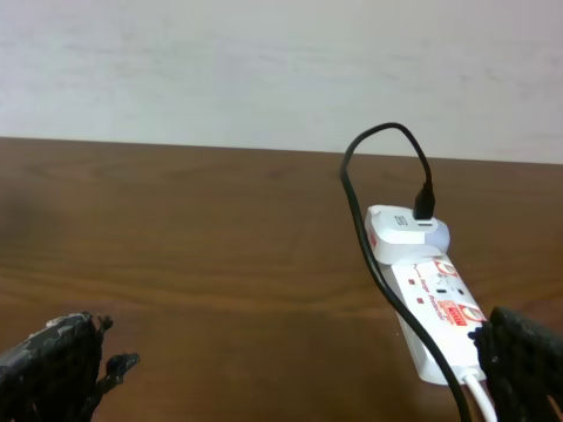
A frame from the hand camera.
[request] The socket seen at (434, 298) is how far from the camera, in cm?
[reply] 30.7
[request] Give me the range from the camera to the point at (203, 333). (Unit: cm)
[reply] 29.7
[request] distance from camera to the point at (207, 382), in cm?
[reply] 26.0
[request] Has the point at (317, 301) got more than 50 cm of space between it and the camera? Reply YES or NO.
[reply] NO.
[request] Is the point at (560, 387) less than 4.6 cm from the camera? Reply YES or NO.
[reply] NO.
